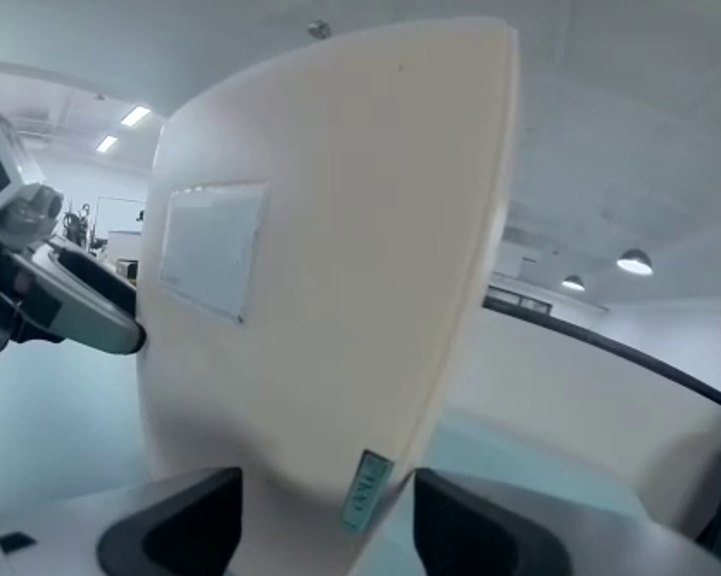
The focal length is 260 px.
**Question:** Work out how far point (340, 311) is from point (473, 466). Use centimetres.
**Answer:** roughly 42.5 centimetres

**Question:** point (109, 168) or point (340, 311) nearer to camera
**Answer:** point (340, 311)

**Question:** What is the depth value of point (473, 466)? Use centimetres.
**Answer:** roughly 34.0 centimetres

